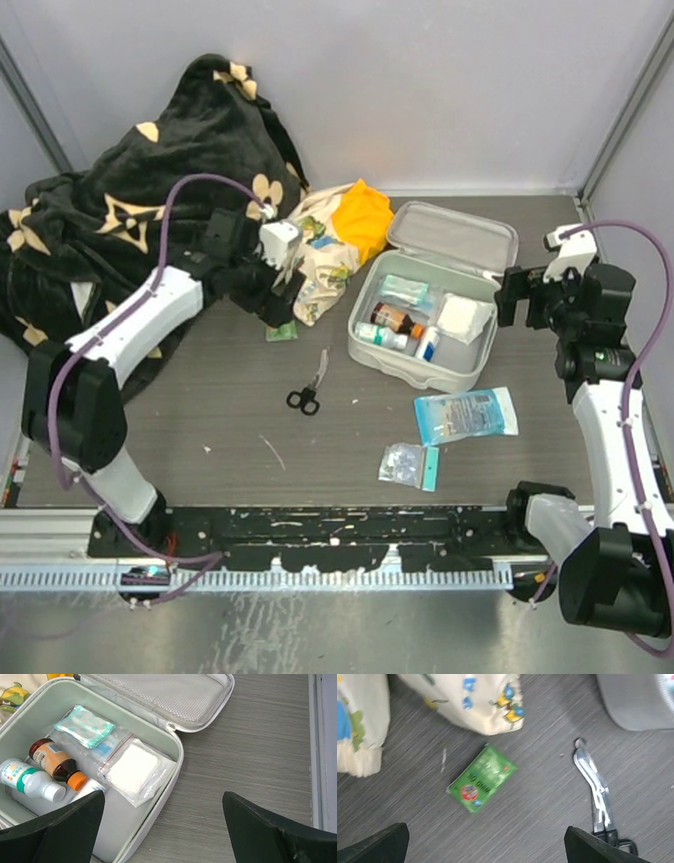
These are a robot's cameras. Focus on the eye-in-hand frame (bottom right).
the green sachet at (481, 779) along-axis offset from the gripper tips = 8.7 centimetres.
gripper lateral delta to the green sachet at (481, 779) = Left 0.6 centimetres.
